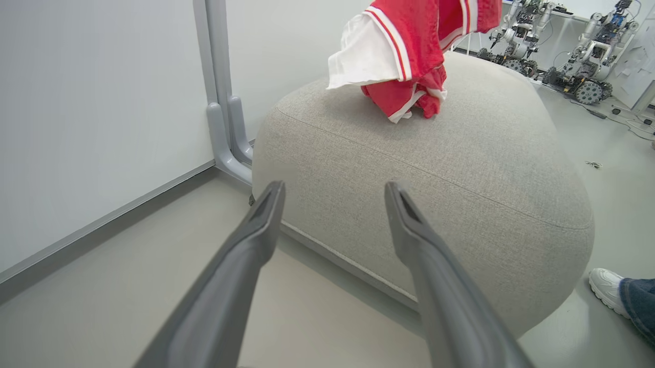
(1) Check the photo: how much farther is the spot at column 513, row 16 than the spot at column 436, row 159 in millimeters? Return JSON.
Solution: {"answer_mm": 2338}
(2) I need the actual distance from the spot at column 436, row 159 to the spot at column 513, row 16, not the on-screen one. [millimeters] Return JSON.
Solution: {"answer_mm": 3515}
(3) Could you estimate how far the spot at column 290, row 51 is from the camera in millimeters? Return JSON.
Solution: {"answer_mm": 792}
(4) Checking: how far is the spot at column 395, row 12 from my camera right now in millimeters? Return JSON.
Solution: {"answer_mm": 302}
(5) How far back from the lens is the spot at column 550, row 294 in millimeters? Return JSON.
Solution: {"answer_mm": 313}
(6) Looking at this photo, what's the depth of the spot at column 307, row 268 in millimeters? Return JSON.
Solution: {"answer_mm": 558}
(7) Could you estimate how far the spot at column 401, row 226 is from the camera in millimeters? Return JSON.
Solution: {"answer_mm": 83}
